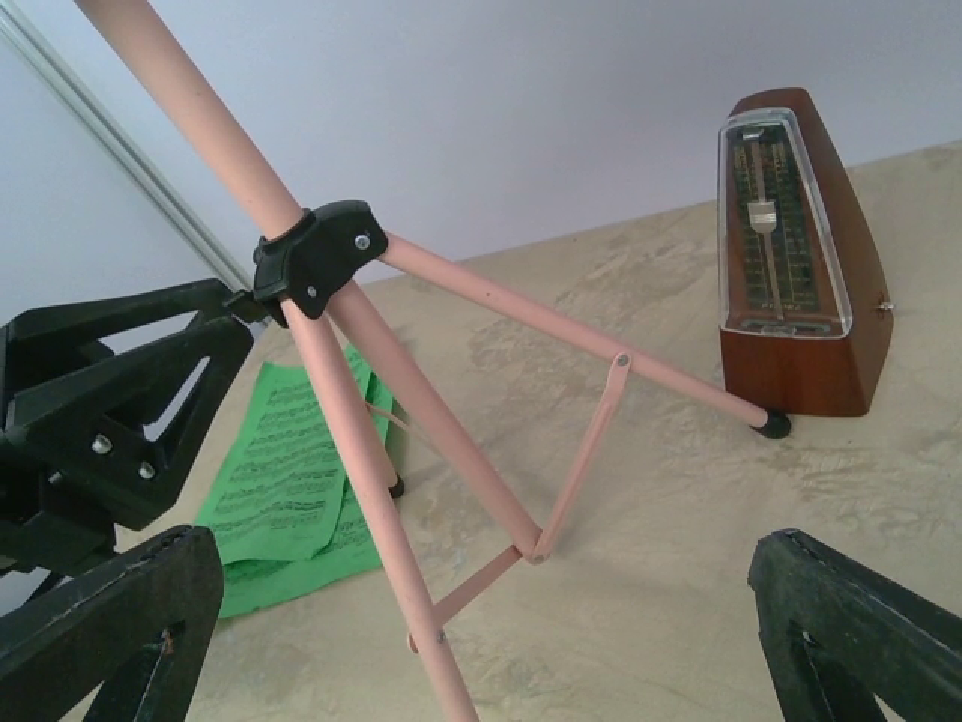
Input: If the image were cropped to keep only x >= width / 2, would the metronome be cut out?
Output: no
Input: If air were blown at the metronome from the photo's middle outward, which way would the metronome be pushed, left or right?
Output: right
